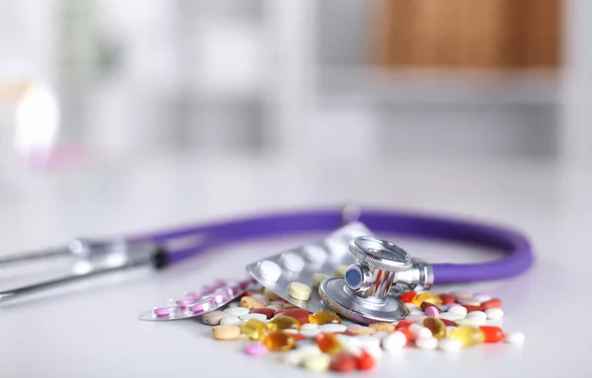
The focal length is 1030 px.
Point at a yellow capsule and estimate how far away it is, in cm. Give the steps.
Position in the image: (468, 336)
Endpoints: (450, 333), (484, 338)
Size in the image = sqrt((484 - 450)^2 + (338 - 333)^2) = 34 px
Physical size: about 1.7 cm
Depth = focal length * physical size / size in the image = 1030 * 1.7 / 34 = 51.5 cm
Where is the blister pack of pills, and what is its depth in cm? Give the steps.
Position in the image: (308, 266)
Endpoints: (266, 288), (372, 233)
Size in the image = sqrt((372 - 266)^2 + (288 - 233)^2) = 119 px
Physical size: about 6.4 cm
Depth = focal length * physical size / size in the image = 1030 * 6.4 / 119 = 55.4 cm
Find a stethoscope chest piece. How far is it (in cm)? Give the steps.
Position in the image: (369, 282)
Endpoints: (346, 317), (394, 244)
Size in the image = sqrt((394 - 346)^2 + (317 - 244)^2) = 87 px
Physical size: about 4.3 cm
Depth = focal length * physical size / size in the image = 1030 * 4.3 / 87 = 50.9 cm
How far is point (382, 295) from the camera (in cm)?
51.6
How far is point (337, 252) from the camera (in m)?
0.593
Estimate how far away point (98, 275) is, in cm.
58.1
